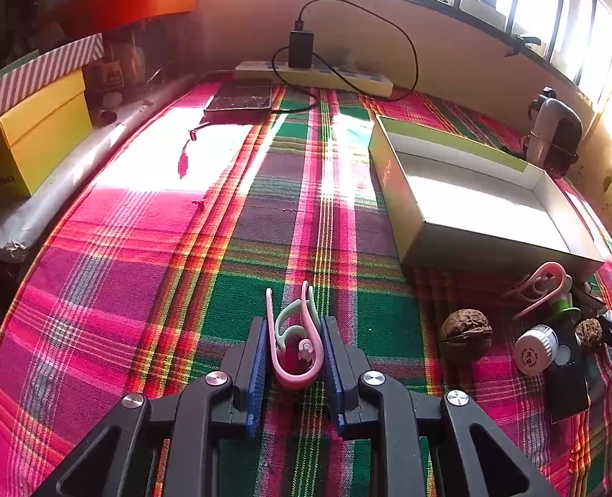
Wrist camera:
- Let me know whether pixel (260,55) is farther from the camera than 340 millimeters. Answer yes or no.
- Yes.
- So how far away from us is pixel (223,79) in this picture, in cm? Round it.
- About 39 centimeters from the camera.
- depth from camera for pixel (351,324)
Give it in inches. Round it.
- Depth: 5 inches.
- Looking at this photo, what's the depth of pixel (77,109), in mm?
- Somewhere near 220 millimeters.
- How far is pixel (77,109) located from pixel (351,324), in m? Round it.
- About 0.38 meters apart.
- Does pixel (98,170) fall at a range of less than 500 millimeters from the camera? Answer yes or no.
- Yes.
